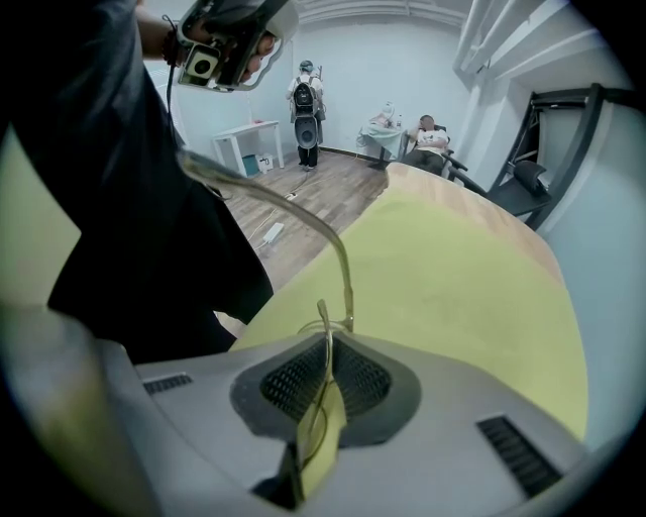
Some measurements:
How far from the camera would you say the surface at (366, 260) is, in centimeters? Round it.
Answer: Somewhere near 19 centimeters.
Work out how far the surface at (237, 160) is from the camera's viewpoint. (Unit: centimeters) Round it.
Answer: It's roughly 157 centimeters from the lens.
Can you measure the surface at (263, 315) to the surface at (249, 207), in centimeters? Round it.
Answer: I'd say 169 centimeters.
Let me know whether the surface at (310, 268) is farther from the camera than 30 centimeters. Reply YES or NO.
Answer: NO.
